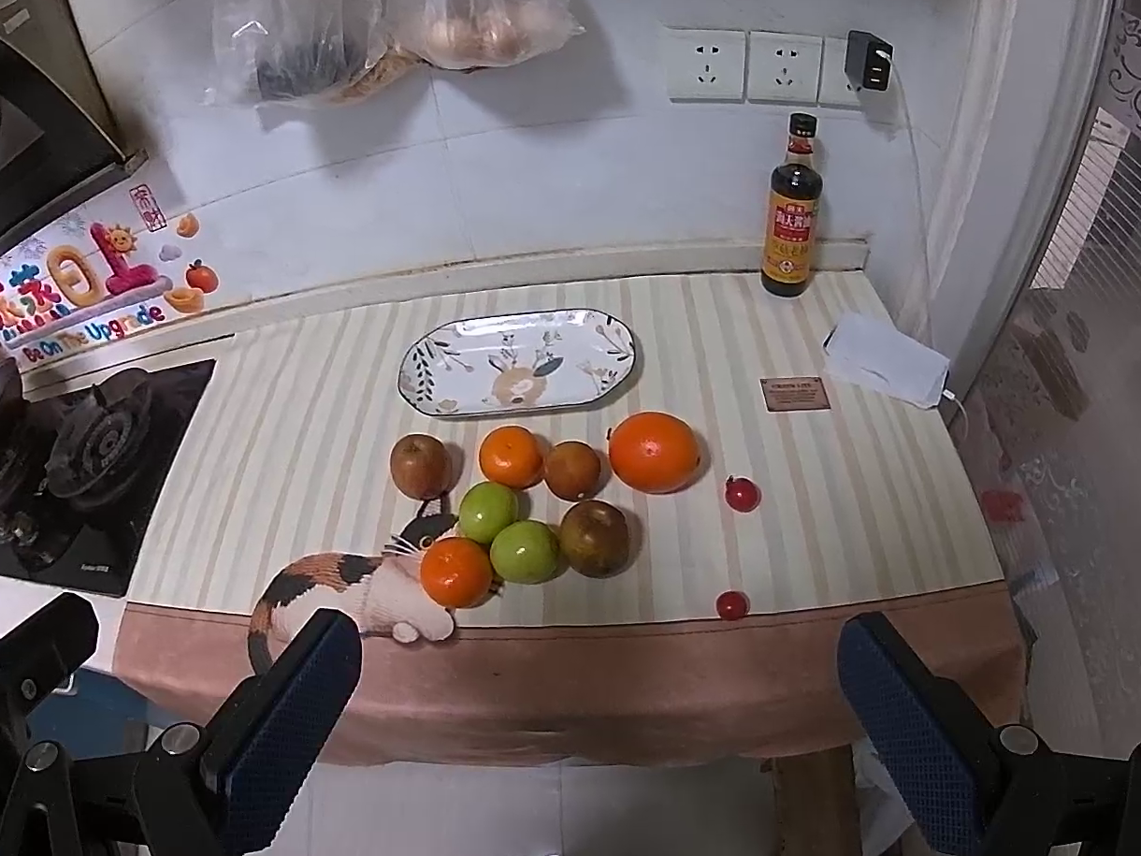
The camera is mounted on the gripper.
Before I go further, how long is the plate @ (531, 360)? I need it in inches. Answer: Looks like 10.9 inches.
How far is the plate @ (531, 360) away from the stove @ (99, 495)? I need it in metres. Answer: 0.657 metres or so.
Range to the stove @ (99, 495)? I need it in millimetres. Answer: It's about 597 millimetres away.
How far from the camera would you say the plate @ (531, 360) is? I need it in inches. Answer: The camera is 26.4 inches from the plate @ (531, 360).
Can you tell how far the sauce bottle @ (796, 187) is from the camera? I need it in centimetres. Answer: The depth is 59.2 centimetres.
